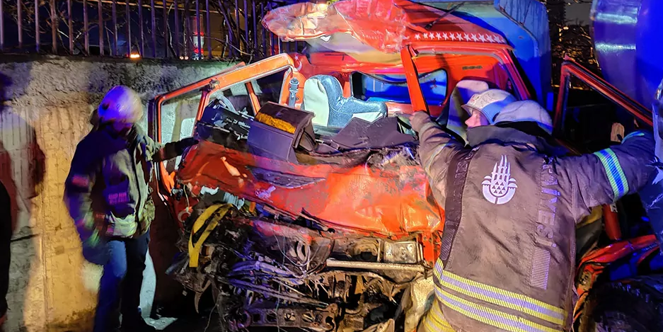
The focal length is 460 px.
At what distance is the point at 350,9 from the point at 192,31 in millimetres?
2655

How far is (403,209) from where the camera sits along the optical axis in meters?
2.98

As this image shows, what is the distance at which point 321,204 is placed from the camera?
321 centimetres

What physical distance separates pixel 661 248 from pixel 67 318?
174 inches

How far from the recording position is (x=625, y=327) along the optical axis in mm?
2218

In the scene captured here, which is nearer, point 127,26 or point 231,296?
point 231,296

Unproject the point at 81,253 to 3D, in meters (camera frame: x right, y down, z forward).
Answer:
(-2.27, 0.79, 4.09)

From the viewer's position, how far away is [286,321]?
3231 millimetres

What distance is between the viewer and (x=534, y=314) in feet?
7.23

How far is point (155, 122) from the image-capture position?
4.45 metres

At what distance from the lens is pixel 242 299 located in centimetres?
341

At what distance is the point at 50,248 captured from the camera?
12.8 ft

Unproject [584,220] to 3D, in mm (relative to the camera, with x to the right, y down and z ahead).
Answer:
(1305, 280, 2462)

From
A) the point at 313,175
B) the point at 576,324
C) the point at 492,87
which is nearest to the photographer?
the point at 576,324

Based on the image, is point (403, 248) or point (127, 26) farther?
point (127, 26)

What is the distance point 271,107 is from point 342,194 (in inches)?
35.7

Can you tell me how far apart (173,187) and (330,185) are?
1.69 m

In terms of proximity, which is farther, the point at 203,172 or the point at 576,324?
the point at 203,172

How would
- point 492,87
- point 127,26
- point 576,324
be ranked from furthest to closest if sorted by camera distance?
point 127,26 > point 492,87 > point 576,324

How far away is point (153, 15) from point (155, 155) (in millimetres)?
1622

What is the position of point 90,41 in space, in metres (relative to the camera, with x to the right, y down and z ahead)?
(-6.18, -3.19, 11.43)

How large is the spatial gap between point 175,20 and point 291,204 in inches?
122

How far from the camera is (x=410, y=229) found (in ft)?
9.70
